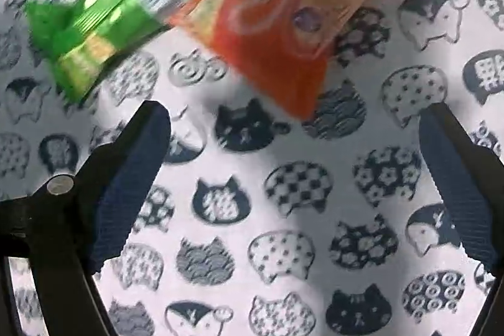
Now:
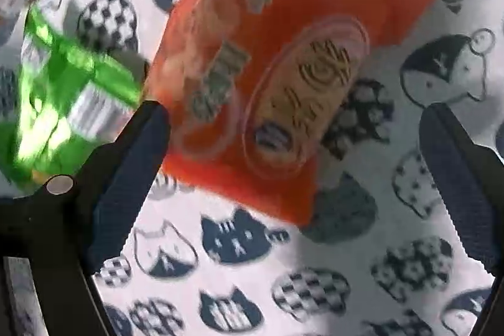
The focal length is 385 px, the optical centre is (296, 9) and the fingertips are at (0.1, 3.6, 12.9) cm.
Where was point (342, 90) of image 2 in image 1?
out of view
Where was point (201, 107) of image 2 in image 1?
out of view
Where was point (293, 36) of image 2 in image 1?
out of view
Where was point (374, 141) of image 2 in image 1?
[372, 56]
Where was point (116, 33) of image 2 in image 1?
out of view
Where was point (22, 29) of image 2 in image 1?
out of view
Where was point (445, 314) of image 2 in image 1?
[410, 226]
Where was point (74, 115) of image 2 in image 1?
out of view
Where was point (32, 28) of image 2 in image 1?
out of view
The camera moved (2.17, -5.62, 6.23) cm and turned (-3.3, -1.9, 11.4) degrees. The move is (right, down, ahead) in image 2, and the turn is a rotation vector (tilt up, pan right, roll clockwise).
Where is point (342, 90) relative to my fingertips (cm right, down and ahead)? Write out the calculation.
Match in image 1: out of view, so can't triangulate
Estimated depth ~ 14.1 cm
Right of the camera = (x - centre x) * depth / focal length = (342 - 296) * 14.1 / 385 = 1.7 cm
Down from the camera = (y - centre y) * depth / focal length = (90 - 9) * 14.1 / 385 = 3.0 cm
Offset = (right, down, depth) - fingertips = (1.7, 3.0, 14.1) - (0.1, 3.6, 12.9) = (1.6, -0.6, 1.2) cm
If I closed now, would that point be between the fingertips? maybe
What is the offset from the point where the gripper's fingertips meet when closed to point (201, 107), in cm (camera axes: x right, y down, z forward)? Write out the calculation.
Match in image 1: out of view, so can't triangulate
Estimated depth ~ 14.0 cm
Right of the camera ~ -3.6 cm
Down from the camera ~ 3.7 cm
Offset = (right, down, depth) - fingertips = (-3.6, 3.7, 14.0) - (0.1, 3.6, 12.9) = (-3.7, 0.1, 1.1) cm
If I closed now, would that point be between the fingertips? maybe
